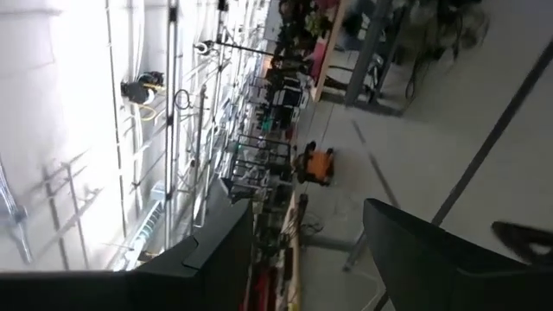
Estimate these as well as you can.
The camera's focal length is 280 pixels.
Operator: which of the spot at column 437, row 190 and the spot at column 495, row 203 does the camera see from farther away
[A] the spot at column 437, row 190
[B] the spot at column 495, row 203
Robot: [A] the spot at column 437, row 190
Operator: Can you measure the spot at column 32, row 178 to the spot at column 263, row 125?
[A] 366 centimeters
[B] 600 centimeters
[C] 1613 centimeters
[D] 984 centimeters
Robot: [A] 366 centimeters
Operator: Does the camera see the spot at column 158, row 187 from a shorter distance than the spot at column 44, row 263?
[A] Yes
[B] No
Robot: [B] No
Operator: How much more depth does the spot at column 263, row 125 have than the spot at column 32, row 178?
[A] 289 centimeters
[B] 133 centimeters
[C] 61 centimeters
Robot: [A] 289 centimeters
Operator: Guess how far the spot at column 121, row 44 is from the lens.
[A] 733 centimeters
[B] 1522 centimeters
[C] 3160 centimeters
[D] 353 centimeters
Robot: [D] 353 centimeters
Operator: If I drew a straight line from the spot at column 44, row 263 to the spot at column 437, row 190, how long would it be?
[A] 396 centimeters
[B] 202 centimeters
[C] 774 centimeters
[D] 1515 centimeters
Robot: [A] 396 centimeters
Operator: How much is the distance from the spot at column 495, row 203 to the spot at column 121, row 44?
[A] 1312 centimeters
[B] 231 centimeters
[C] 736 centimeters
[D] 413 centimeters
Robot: [D] 413 centimeters
